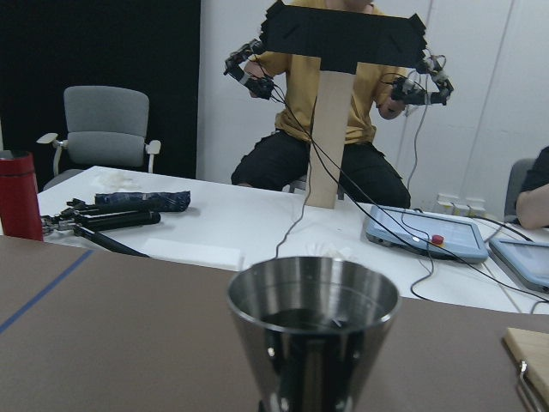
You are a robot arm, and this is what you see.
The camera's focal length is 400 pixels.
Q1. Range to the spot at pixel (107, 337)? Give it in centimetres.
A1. approx. 47.8 cm

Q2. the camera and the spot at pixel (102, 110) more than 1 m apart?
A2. yes

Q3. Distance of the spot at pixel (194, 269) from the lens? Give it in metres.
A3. approx. 0.637 m

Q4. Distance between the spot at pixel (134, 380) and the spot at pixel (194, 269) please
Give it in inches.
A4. approx. 9.1 in

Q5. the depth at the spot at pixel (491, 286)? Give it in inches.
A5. approx. 35.2 in

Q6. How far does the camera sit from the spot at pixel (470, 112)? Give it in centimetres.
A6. approx. 232.0 cm

